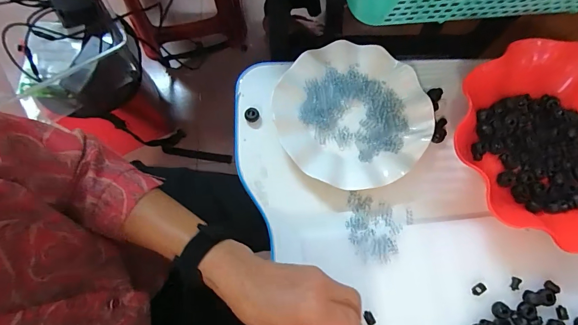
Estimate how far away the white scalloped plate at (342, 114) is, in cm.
42.2
